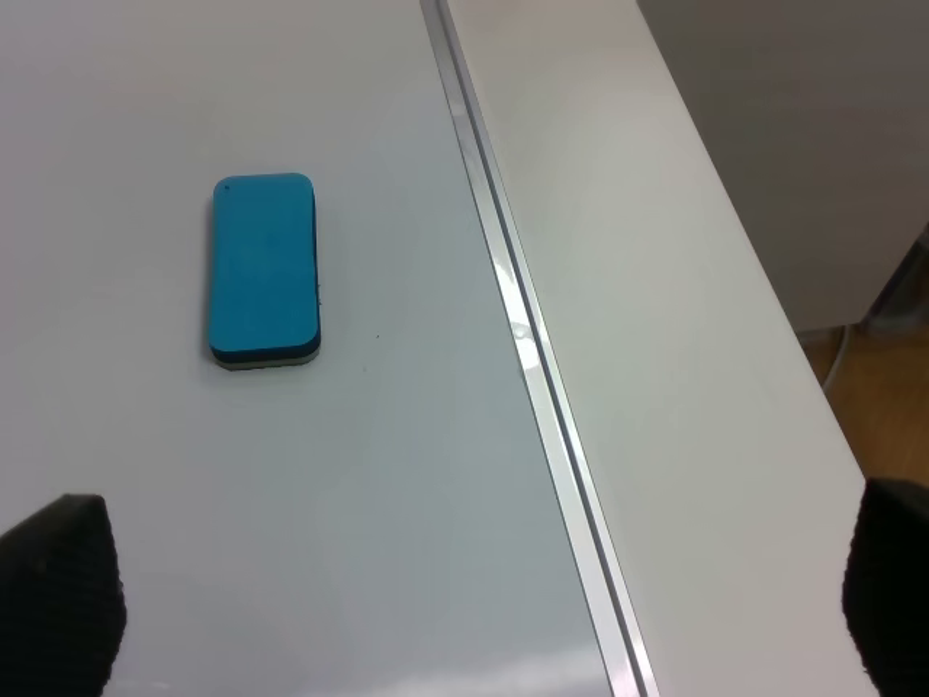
gripper to the whiteboard @ 337,526: go left or go right? Answer: left
Could you estimate how far the whiteboard @ 337,526 is from the camera, in cm? Answer: 37.0 cm
